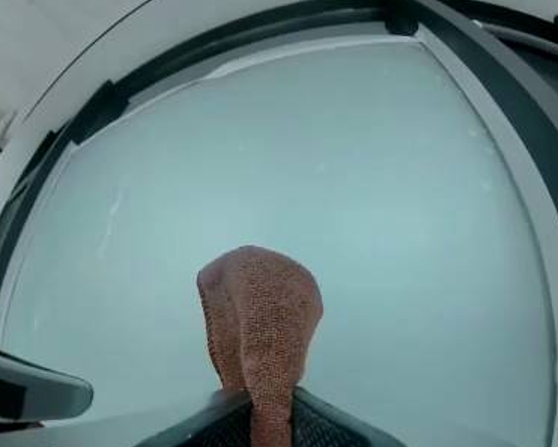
**Question:** whats closer to the camera the surface at column 463, row 175 or the cloth at column 262, row 327
Tell me briefly.
**Answer:** the cloth at column 262, row 327

**Question:** Tell me the distance between the camera and the surface at column 269, row 104. Tell me briefly.
**Answer:** Estimated at 529 mm.

**Question:** Is the distance from the camera to the surface at column 468, row 351 greater than the distance to the surface at column 339, row 185? Reply YES or NO.
**Answer:** NO

**Question:** Give an estimate of the distance between the surface at column 451, row 289 and the cloth at column 262, row 327. Tell me briefly.
**Answer:** Straight line: 255 mm.

**Question:** Report the depth value at the surface at column 451, row 289. Tell me briefly.
**Answer:** 226 mm.

